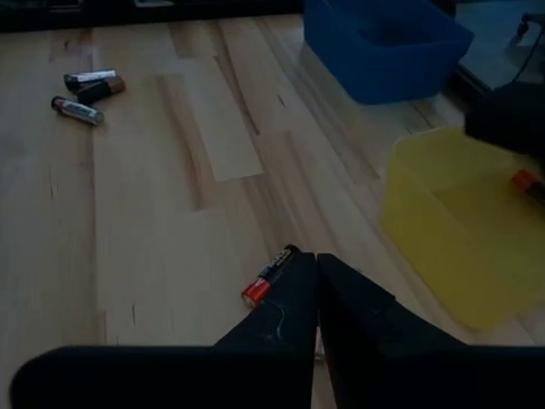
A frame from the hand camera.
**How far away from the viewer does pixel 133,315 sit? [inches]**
Roughly 8.8 inches

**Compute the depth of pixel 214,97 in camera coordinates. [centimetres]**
Roughly 38.2 centimetres

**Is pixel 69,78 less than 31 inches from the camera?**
Yep

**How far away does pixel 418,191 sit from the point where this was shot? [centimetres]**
Roughly 23.0 centimetres

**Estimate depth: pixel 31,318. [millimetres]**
Roughly 219 millimetres

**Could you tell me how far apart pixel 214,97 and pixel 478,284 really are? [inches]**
Roughly 11.6 inches

